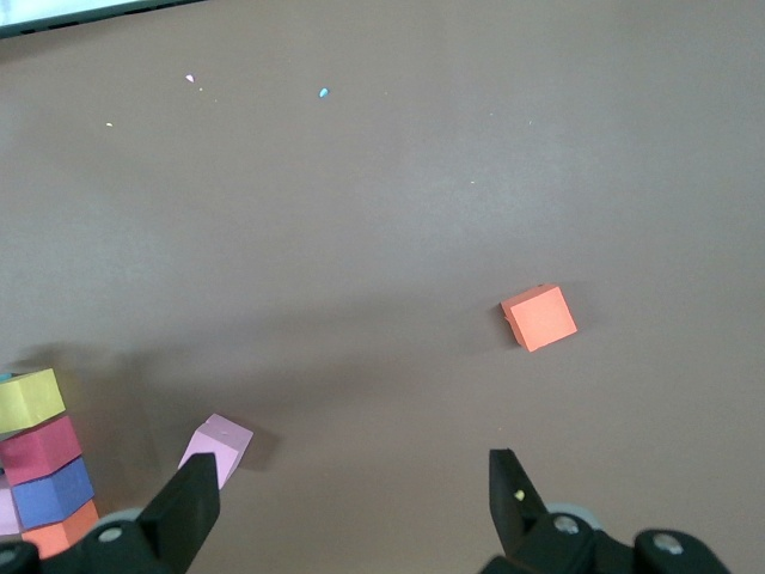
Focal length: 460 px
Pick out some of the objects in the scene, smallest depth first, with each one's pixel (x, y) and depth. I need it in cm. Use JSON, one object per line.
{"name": "orange cube", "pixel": [539, 316], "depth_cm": 54.2}
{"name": "purple cube", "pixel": [227, 440], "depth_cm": 59.3}
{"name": "red cube", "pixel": [40, 451], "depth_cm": 59.4}
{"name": "yellow cube", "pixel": [28, 401], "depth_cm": 59.5}
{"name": "blue cube", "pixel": [53, 498], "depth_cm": 59.8}

